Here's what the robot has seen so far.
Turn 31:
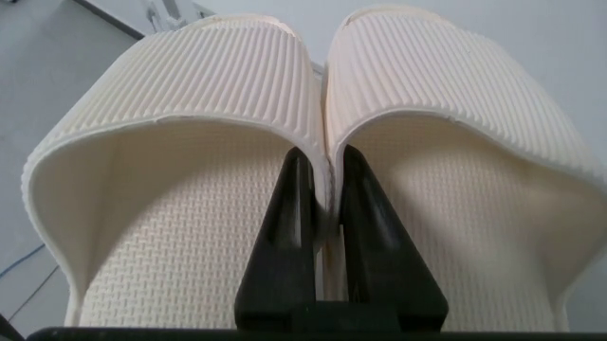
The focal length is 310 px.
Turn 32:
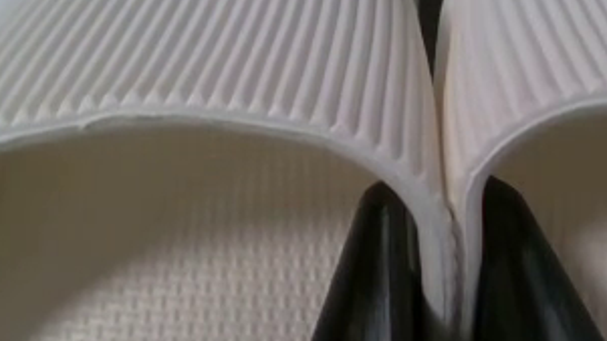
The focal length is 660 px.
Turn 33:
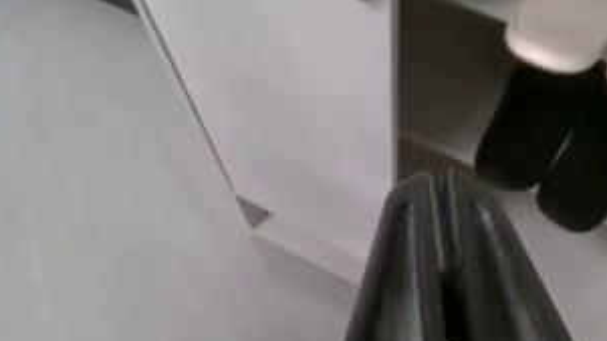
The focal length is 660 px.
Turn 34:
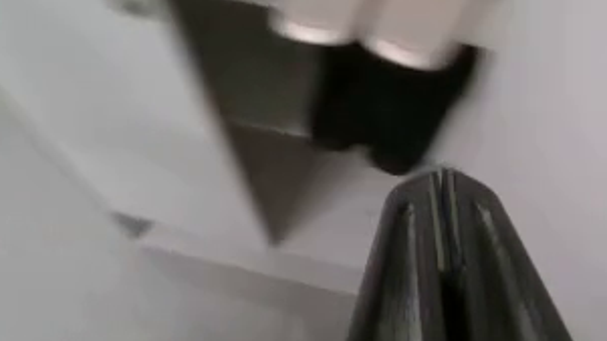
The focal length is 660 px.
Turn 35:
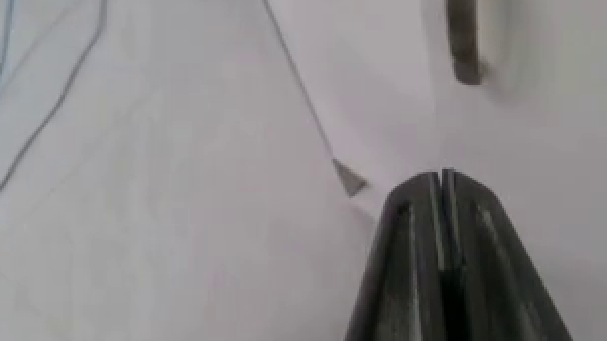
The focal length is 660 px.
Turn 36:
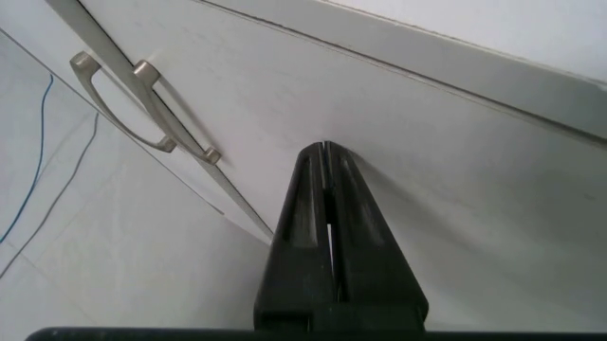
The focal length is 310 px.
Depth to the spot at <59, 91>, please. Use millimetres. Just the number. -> 1224
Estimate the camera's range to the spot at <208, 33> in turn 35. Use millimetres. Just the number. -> 1177
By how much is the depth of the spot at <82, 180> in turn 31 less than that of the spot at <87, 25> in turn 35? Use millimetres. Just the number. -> 1123
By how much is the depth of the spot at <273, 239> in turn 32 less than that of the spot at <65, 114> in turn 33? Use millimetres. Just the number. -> 1051
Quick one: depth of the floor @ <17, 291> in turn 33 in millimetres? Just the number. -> 1103
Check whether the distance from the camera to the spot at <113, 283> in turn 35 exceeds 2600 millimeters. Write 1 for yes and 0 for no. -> 0
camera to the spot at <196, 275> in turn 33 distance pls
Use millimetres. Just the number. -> 1040
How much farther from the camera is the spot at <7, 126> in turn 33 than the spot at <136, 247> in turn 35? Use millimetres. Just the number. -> 209
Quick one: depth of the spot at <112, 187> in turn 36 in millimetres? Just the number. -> 979
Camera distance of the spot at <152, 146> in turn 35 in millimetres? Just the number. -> 1116
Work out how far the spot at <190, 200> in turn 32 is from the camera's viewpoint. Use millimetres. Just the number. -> 202
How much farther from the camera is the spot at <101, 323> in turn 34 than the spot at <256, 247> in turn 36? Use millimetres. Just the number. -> 248
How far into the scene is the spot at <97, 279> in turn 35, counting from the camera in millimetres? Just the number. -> 1054
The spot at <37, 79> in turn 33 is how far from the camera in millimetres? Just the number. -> 1289
